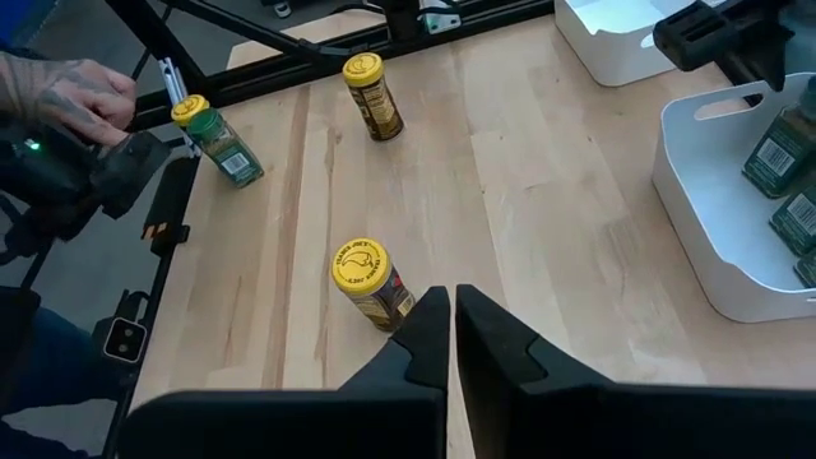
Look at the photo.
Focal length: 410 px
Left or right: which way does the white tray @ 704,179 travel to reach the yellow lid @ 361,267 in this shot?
left
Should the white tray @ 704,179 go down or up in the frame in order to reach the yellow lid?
down
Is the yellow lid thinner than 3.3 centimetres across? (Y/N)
N
